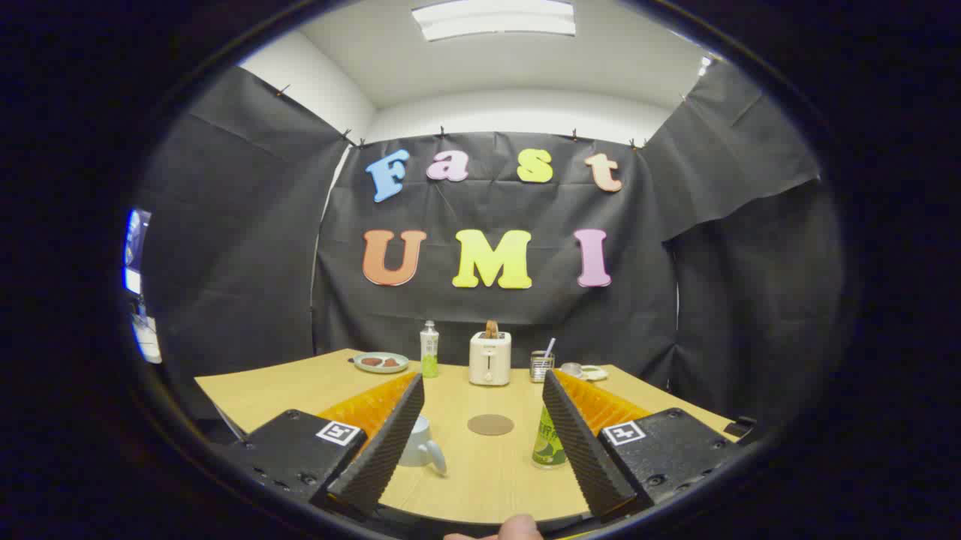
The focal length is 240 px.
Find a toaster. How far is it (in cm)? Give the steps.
Location: (490, 358)
Endpoints: (469, 358), (510, 358)
Span in the image = 510 - 469 = 41 px
Actual span ≈ 12.2 cm
Distance from the camera = focal length × actual span / span in the image = 240 × 12.2 / 41 = 71.4 cm
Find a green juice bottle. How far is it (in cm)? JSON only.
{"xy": [549, 446], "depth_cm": 23.7}
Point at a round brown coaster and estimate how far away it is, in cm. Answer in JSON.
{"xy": [490, 425], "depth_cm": 40.6}
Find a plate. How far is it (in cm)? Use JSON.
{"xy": [381, 362], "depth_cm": 75.6}
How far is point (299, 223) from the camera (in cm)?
93.2
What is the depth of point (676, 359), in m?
0.742
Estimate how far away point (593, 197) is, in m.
1.049
